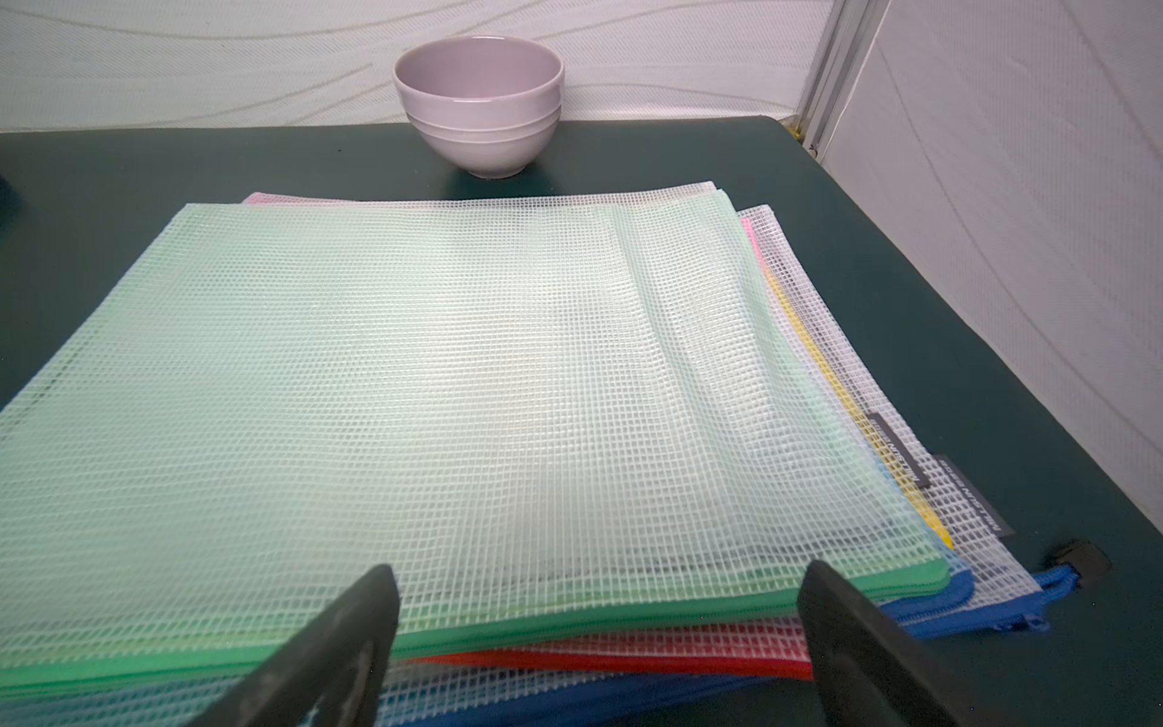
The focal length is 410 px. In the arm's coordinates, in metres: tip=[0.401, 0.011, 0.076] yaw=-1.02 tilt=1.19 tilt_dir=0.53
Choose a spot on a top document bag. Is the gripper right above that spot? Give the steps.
Top document bag: at (441, 391)
Spot straight below the gripper: (590, 644)
Error right in the picture ≈ -0.071 m
Error up in the picture ≈ 0.096 m
Picture right, in the arm's axes = (cos(yaw), sin(yaw)) = (cos(-1.02), sin(-1.02)) = (0.523, -0.852)
Picture up, in the arm's axes = (-sin(yaw), cos(yaw)) = (0.852, 0.523)
Move = error right × picture right + error up × picture up = -0.071 × (0.523, -0.852) + 0.096 × (0.852, 0.523) = (0.045, 0.111) m
Target = tip + move = (0.401, 0.011) + (0.045, 0.111) = (0.446, 0.122) m
Length of the move = √(0.045² + 0.111²) = 0.120 m
Lined up (within 0.02 m)? 0.120 ≥ 0.02, so no
